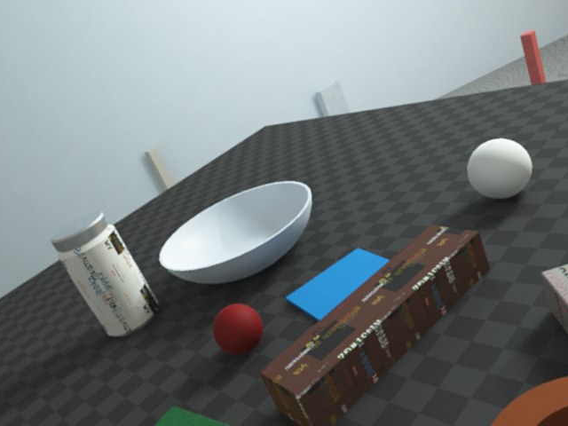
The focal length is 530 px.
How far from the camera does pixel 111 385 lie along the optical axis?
0.499m

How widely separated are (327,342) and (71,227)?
323 mm

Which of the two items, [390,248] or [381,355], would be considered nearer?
[381,355]

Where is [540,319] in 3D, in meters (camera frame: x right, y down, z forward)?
(0.172, 0.071, 0.362)

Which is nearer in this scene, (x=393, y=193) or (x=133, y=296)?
(x=133, y=296)

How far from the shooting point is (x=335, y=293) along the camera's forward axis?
48.1 centimetres

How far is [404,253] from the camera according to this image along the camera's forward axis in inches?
16.96

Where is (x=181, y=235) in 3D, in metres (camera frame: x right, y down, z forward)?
(-0.127, 0.028, 0.661)

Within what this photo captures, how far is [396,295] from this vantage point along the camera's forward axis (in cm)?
38.4

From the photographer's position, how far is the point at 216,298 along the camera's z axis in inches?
22.44

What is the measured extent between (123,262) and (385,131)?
470mm

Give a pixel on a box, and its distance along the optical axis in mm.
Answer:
(374,326), 363 mm

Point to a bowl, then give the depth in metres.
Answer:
(239, 234), 0.679 metres

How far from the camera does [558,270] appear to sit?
0.348 meters

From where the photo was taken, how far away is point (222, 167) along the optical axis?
105.1cm

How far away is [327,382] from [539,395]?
12.3 cm

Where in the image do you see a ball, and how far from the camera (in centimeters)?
(237, 329), 43.7 centimeters

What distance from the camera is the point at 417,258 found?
41.6 centimetres

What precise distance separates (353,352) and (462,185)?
29.6 cm

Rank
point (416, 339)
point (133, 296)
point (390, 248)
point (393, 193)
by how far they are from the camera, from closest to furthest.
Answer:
point (416, 339) → point (390, 248) → point (133, 296) → point (393, 193)
